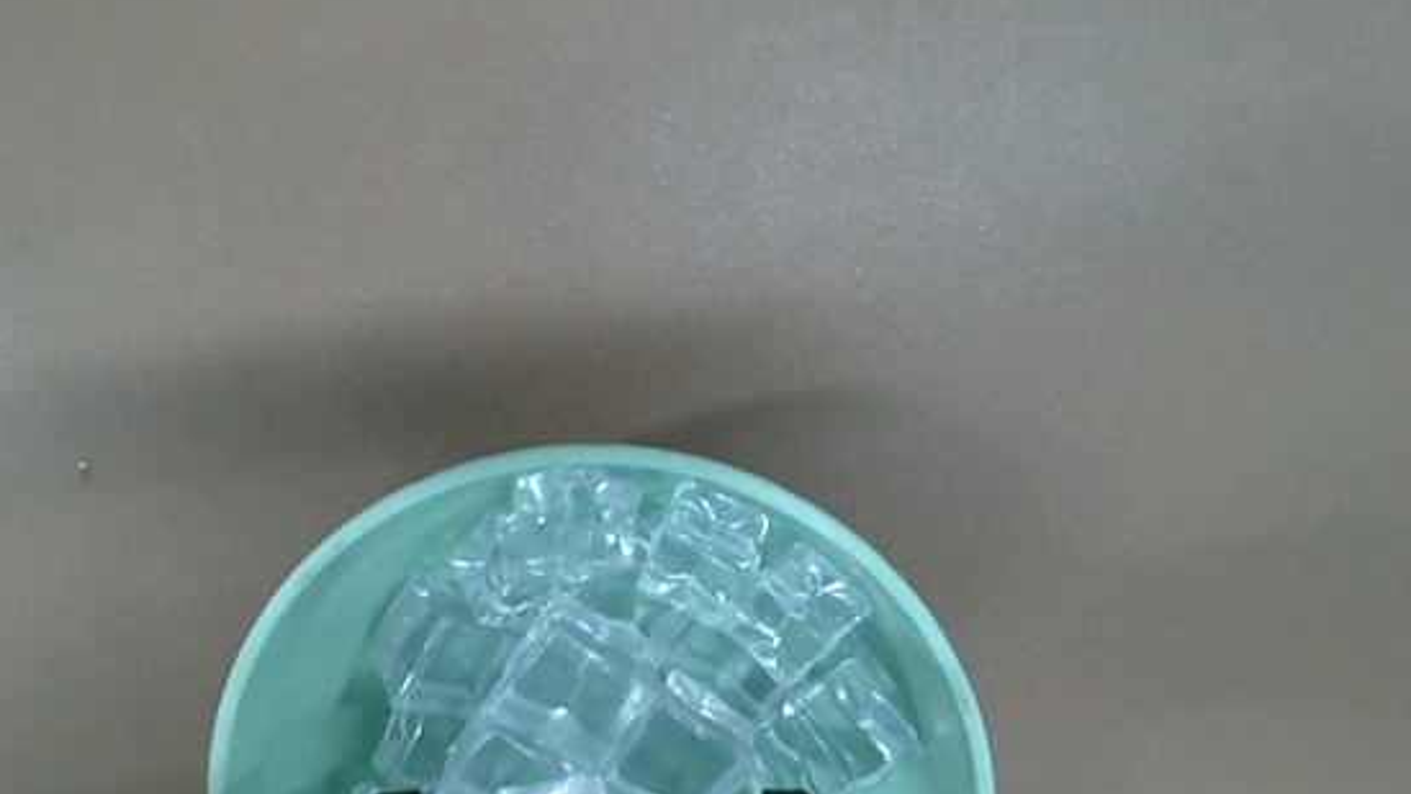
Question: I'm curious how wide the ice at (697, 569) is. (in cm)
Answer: About 1.9 cm

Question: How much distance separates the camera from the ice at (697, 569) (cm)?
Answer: About 18.2 cm

